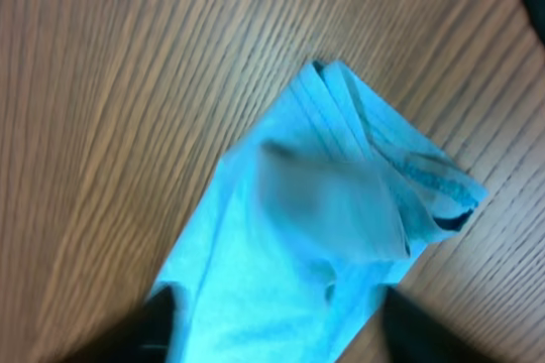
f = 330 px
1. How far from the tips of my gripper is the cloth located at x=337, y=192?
10.3 cm
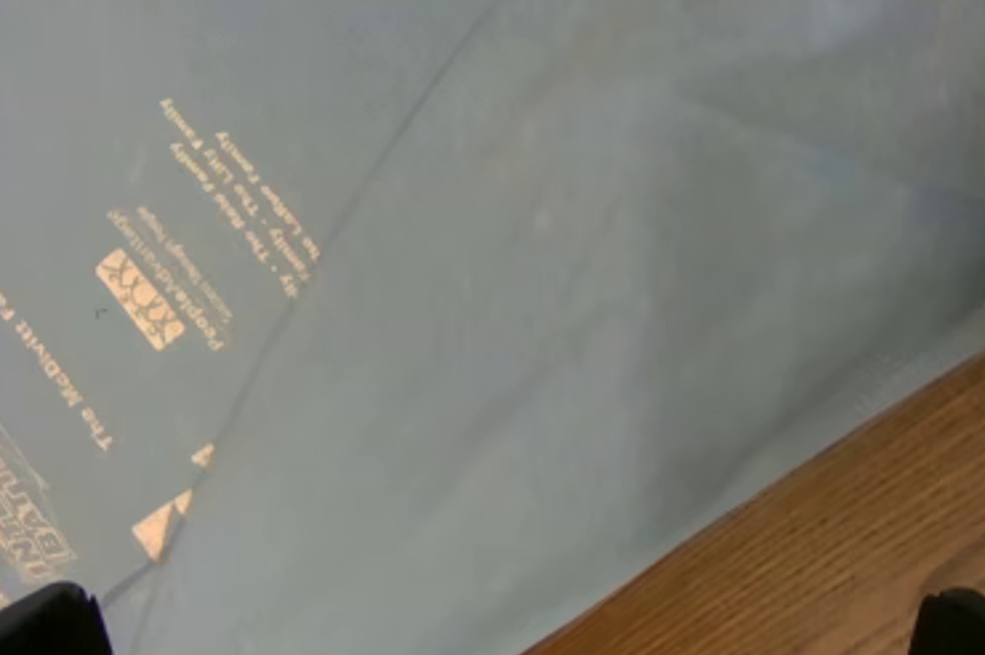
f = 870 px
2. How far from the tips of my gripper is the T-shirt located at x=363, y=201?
20.9 cm
